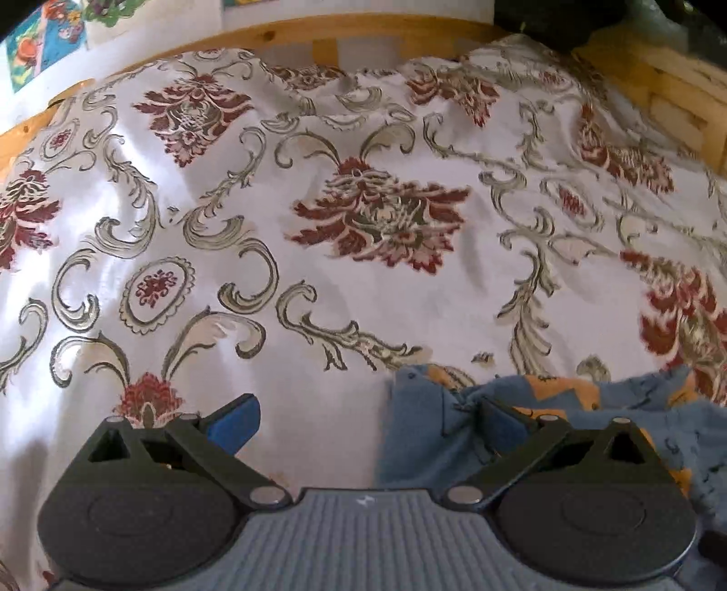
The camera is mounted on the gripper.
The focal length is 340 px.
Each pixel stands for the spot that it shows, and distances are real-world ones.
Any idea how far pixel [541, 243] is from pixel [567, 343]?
103 millimeters
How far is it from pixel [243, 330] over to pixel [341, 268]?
80 millimeters
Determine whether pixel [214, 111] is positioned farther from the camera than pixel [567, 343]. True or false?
true
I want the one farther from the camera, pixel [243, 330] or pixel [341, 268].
pixel [341, 268]
